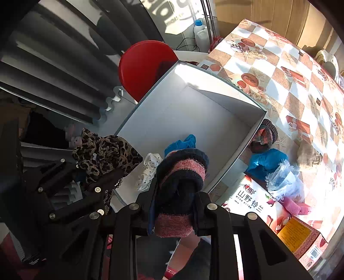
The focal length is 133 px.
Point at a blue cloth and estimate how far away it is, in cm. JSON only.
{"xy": [180, 144], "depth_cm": 24.0}
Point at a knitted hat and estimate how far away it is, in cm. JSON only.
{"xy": [265, 134], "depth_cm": 20.0}
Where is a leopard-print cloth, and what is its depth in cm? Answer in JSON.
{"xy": [105, 150], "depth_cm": 13.8}
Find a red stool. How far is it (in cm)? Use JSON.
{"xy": [146, 62], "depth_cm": 52.3}
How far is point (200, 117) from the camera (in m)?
0.305
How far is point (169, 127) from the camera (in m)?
0.322
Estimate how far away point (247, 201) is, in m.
0.195
